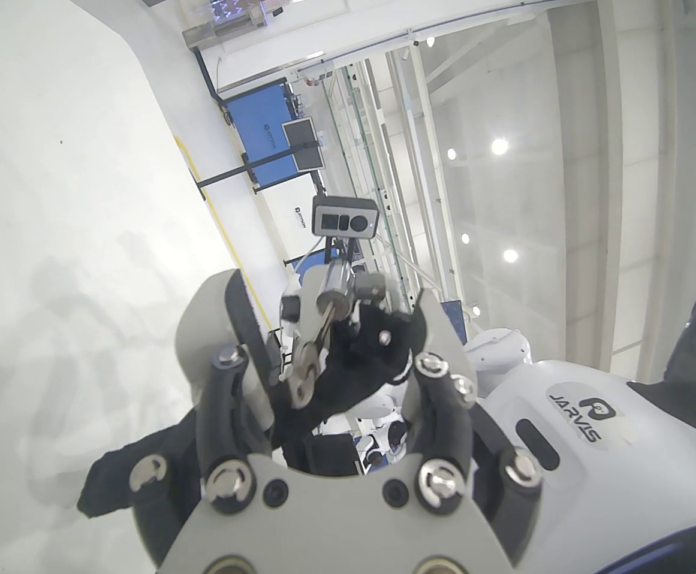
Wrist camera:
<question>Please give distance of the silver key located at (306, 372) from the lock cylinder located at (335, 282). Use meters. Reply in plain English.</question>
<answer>Estimated: 0.05 m.</answer>
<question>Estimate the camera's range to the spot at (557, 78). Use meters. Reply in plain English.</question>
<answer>Looks like 3.68 m.</answer>
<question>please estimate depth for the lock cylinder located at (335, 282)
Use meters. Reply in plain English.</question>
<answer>I'd say 0.15 m.</answer>
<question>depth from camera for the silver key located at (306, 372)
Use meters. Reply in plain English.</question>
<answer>Approximately 0.14 m.</answer>
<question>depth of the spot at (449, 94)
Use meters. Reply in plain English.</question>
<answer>Close to 4.97 m.</answer>
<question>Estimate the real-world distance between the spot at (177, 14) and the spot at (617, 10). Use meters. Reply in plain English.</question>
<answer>5.15 m</answer>
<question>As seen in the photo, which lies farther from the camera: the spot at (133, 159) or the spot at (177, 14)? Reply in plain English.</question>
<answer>The spot at (177, 14) is farther.</answer>
